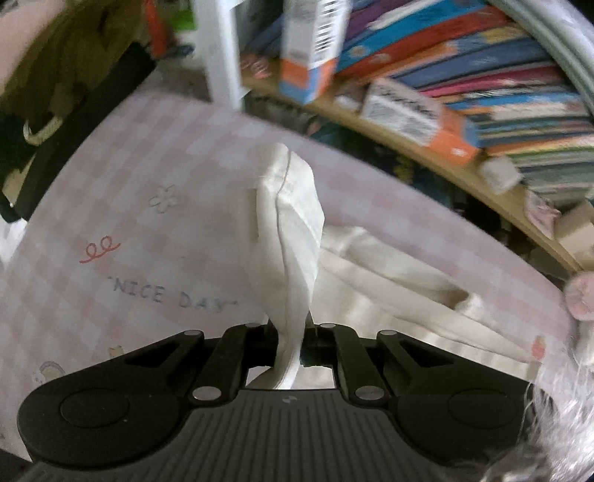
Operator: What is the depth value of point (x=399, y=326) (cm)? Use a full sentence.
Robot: Seen from the camera, point (x=399, y=326) lies at a depth of 25.5 centimetres.
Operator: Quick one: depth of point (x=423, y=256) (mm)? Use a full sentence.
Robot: Looking through the camera, point (x=423, y=256) is about 285 millimetres away.
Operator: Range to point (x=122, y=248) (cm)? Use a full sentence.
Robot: The estimated depth of point (x=122, y=248) from the camera is 27.4 centimetres.
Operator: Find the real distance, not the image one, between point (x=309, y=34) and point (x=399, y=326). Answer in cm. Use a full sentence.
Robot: The direct distance between point (x=309, y=34) and point (x=399, y=326) works out to 30.3 centimetres.
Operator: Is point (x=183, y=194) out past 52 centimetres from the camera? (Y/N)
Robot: N
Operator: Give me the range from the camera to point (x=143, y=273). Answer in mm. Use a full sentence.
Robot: The camera sees point (x=143, y=273) at a depth of 264 millimetres.
